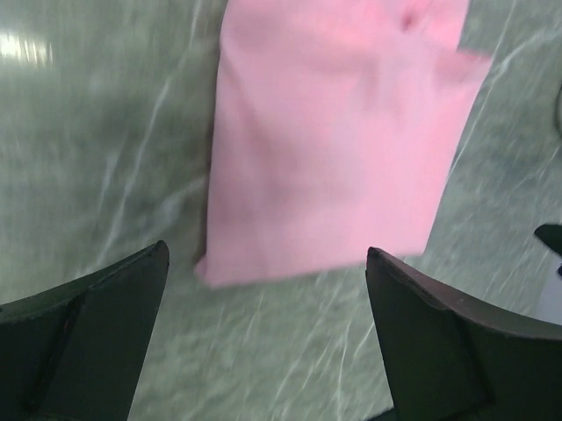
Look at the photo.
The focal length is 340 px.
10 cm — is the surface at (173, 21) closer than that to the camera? No
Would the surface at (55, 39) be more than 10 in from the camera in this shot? No
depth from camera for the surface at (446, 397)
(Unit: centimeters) 7.8 cm
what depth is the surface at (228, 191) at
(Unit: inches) 8.5 in
